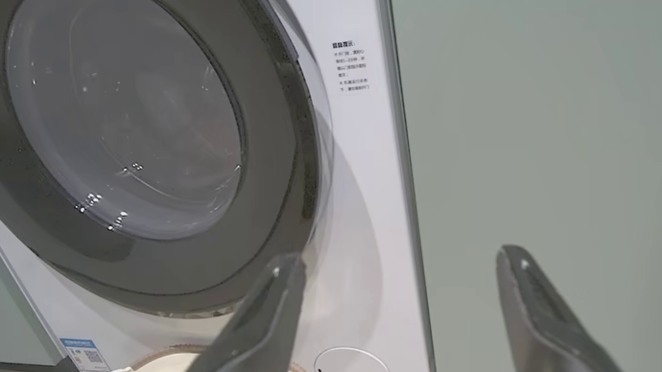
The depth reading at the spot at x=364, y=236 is 52.1 centimetres.
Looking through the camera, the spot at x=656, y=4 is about 34.7 centimetres away.
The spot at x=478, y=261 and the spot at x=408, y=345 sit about 16.0 centimetres from each other.
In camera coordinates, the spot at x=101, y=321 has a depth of 72.5 centimetres.
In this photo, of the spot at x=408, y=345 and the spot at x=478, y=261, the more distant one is the spot at x=408, y=345.
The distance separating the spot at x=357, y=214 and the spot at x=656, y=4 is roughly 33.6 centimetres.
